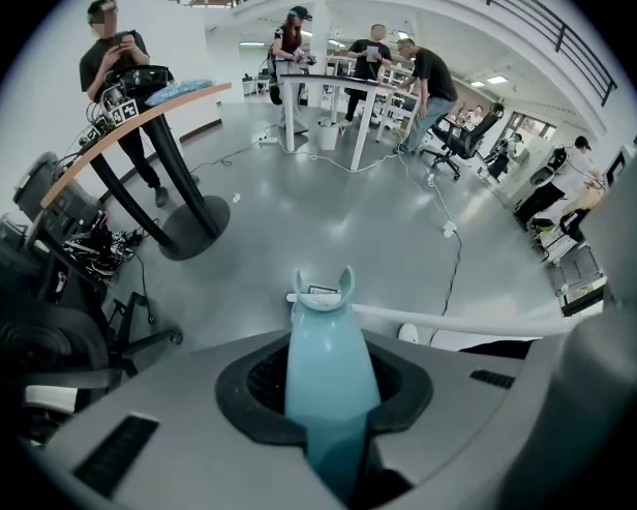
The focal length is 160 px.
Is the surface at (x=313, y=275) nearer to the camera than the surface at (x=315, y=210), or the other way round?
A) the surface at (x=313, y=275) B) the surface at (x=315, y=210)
A)
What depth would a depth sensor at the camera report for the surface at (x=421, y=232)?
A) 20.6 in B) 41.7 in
B)
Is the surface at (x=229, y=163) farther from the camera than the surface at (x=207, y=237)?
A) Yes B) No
A)
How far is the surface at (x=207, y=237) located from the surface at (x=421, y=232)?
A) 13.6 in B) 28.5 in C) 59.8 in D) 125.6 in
C)
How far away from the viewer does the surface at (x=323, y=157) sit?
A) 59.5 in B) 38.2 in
A)
